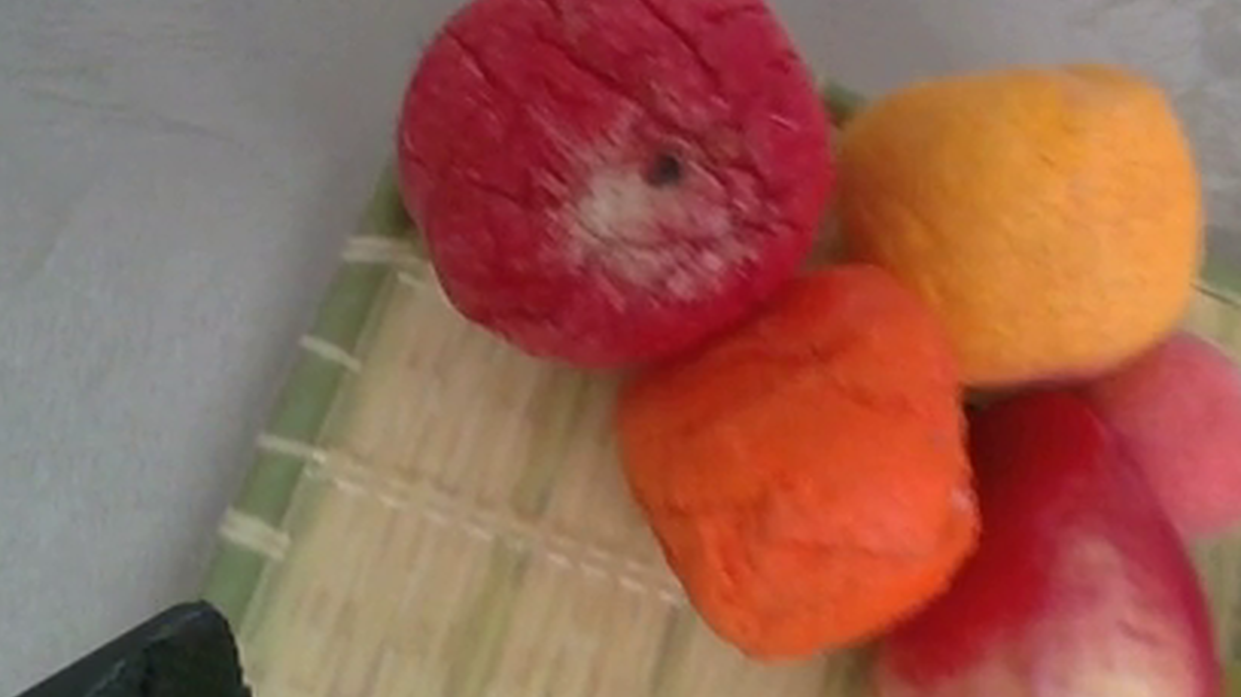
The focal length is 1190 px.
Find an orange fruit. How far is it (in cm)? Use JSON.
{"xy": [1029, 196], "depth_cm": 19.2}
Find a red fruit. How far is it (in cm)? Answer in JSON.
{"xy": [612, 123], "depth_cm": 15.6}
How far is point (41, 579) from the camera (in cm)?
18.1
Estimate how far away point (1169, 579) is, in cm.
19.2
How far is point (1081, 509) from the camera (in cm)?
19.7
